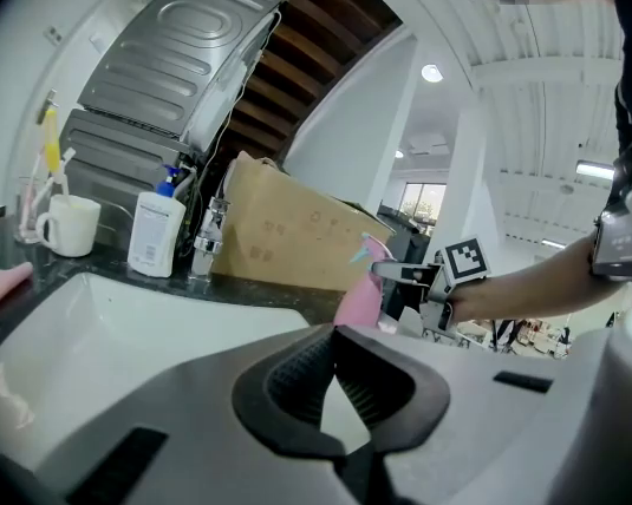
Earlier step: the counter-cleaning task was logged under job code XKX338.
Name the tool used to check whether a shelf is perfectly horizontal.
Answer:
A spirit level
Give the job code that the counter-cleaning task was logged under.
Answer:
The job code was XKX338.
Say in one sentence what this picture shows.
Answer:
A wide-angle view from a gripper shows a white sink on a dark counter with a mug, bottles and a cardboard box, while another gripper near a person's arm is beside a pink spray bottle.
Looking at this photo, would you say the spot at pixel <284, 106> is nearer to the camera than the spot at pixel <259, 155>?
Answer:
Yes
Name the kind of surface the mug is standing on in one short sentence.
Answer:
It is standing on a dark countertop beside a white sink.
Can you estimate how far the spot at pixel <464, 302> is from the spray bottle at <359, 292> (centimeters)?
Answer:
Roughly 18.4 cm
please estimate depth for the spray bottle at <359, 292>
(in centimeters)
Answer:
Roughly 33.1 cm
depth check: the spot at pixel <380, 86> vs the spot at pixel <464, 302>, which is farther
Answer:
The spot at pixel <380, 86>
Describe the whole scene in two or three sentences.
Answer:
A white basin is set in a dark counter that holds a white mug with brushes in it, a white bottle with a blue pump top, and a brown cardboard box. On the right, an arm reaches in next to a gripper with a black-and-white square marker, close to a pink spray bottle. Behind them is a bright indoor space with a white ceiling and lights.
